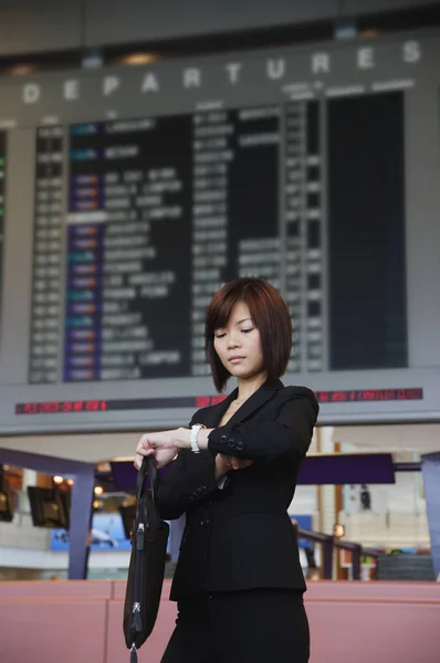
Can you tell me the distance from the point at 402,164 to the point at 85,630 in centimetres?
237

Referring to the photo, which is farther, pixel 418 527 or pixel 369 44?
pixel 418 527

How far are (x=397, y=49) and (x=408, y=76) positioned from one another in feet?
0.52

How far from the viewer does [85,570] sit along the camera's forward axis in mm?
4488

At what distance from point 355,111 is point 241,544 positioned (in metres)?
3.03

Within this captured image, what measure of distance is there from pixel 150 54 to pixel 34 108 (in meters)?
0.64

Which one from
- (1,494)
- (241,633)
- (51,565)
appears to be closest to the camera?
(241,633)

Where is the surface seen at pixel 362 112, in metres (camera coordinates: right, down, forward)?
(0.64, -0.99, 4.40)

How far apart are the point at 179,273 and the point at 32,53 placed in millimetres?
1496

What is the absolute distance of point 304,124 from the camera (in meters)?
4.43

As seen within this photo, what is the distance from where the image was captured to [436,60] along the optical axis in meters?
4.35

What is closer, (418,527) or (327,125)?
(327,125)

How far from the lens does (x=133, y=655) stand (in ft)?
5.74

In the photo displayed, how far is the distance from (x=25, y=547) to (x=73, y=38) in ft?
21.7

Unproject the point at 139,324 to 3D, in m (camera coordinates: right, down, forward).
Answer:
(-0.36, -0.03, 4.38)

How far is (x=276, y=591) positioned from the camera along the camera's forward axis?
1763 millimetres

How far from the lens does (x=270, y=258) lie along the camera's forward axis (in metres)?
4.29

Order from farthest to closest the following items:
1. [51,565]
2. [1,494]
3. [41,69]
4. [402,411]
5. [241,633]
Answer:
[51,565] → [1,494] → [41,69] → [402,411] → [241,633]

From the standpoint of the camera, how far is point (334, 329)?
13.7 ft

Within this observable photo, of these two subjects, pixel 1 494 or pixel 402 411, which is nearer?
pixel 402 411

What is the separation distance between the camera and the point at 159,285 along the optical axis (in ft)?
14.5

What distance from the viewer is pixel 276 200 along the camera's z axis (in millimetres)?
4352

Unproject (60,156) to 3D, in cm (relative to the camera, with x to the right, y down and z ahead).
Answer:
(-78, -85, 473)
